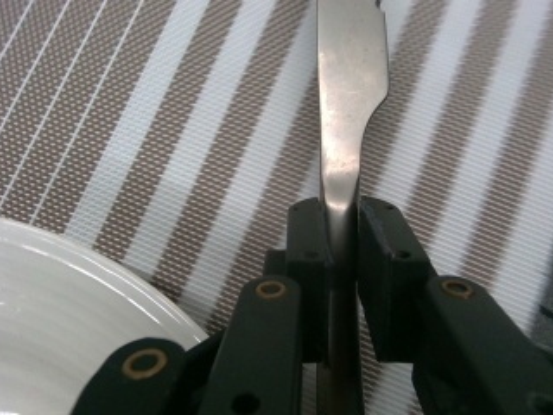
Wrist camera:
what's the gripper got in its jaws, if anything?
It's holding a metal knife.
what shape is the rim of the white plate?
The visible part of the rim is a smooth, rounded curve.
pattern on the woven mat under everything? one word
Stripes
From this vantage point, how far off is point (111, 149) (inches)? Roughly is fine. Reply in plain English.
It's roughly 5 in from the lens.
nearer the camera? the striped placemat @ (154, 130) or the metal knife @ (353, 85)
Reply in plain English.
The metal knife is the nearer one.
